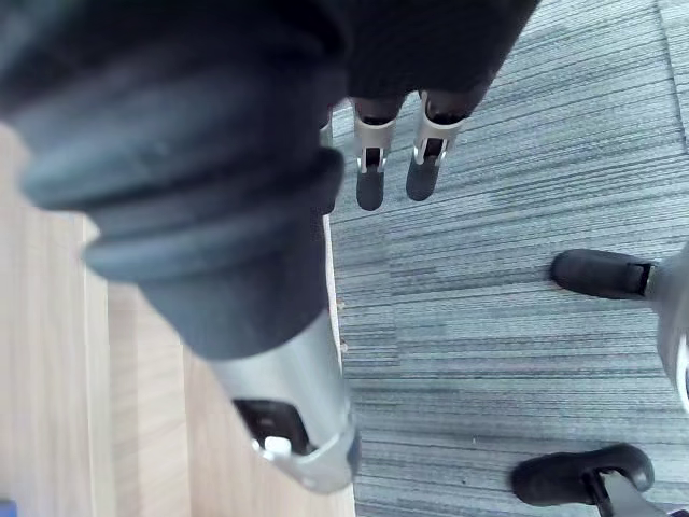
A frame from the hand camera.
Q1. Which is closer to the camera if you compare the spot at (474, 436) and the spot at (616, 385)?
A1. The spot at (616, 385)

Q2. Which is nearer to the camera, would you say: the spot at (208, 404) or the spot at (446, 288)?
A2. The spot at (446, 288)

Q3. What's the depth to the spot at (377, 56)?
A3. 6 centimeters

